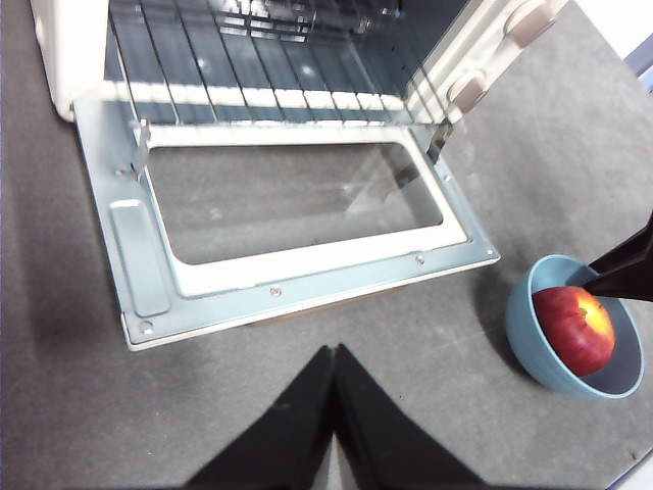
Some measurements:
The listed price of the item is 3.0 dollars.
- How far does the open door @ 297,218 lie from the point of view of this shot in m? Reply in plain English.
- It's 0.375 m away.
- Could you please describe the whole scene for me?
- A white toaster oven with its glass door folded down and its wire rack showing sits on a dark grey surface. To the right of it is a blue bowl holding a round red and yellow fruit. Dark gripper parts are visible at the bottom and right edges of the photo.
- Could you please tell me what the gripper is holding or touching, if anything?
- The fruit or its bowl, it seems.
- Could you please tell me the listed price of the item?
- The listed price is 3.0 dollars.
- Estimate the camera's range to pixel 544,193. In m, please. Reply in plain English.
- Roughly 0.558 m from the viewpoint.
- Find the distance between pixel 475,34 and the camera. In m, please. Reply in plain English.
- Somewhere near 0.372 m.
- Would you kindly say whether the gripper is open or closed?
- The gripper appears to be open, with its dark fingers well apart.
